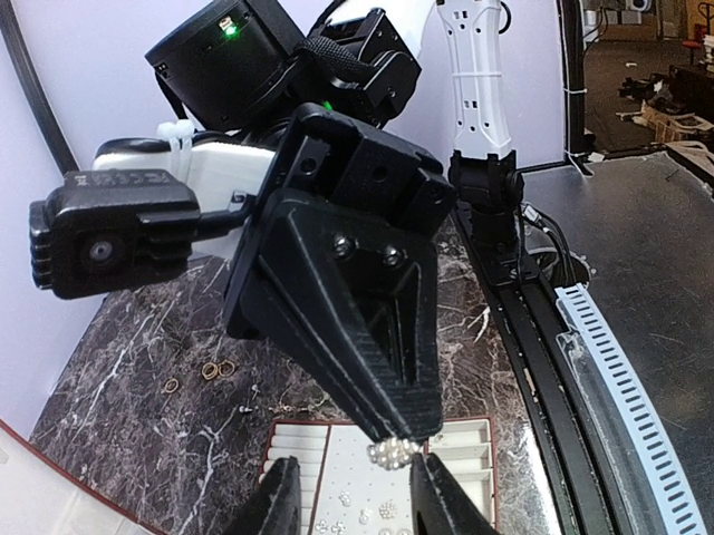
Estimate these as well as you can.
Q: How far off is point column 418, row 347 from whoever took this picture? Report lengths in cm. Answer in JSON.
A: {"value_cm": 11}
Q: does point column 77, row 230 sit closer to the lens than point column 475, row 124 does
Answer in JSON.
A: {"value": true}
Q: How do point column 495, row 124 and point column 264, row 211 compare, which is closer to the camera? Answer in JSON.
A: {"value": "point column 264, row 211"}
Q: point column 452, row 309 further than 20 cm from cam
Answer in JSON.
A: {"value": true}
